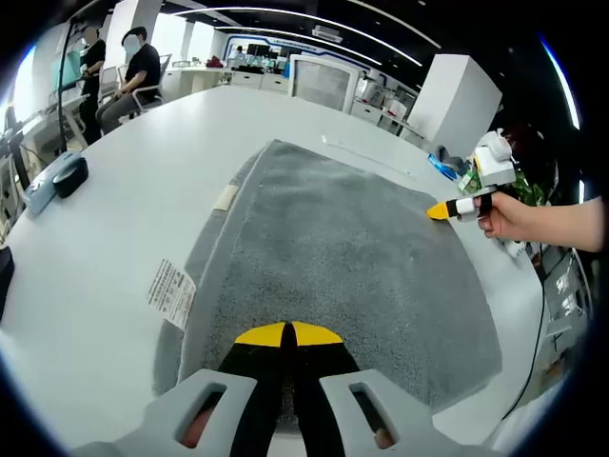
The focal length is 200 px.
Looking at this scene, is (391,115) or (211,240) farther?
(391,115)

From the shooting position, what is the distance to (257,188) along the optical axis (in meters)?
0.210

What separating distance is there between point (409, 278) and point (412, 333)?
6.1cm

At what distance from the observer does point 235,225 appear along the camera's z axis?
169 millimetres

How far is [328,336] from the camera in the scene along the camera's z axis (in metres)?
0.090

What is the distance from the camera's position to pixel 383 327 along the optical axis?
13.3 cm

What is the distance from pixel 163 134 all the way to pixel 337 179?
11.93 inches

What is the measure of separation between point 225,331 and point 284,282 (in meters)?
0.055

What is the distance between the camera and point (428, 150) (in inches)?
100.97

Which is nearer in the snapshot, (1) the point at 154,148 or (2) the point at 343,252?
(2) the point at 343,252

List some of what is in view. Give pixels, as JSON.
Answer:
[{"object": "worktop", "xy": [114, 209]}]

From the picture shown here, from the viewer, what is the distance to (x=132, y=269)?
0.113 metres

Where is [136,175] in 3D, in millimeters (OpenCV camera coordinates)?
(-193, -67, 181)

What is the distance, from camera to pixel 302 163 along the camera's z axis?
274 millimetres

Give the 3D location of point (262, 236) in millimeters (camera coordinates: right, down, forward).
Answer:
(-28, 4, 167)

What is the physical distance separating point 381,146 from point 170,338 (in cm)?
67.4

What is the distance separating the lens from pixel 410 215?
26.2 centimetres
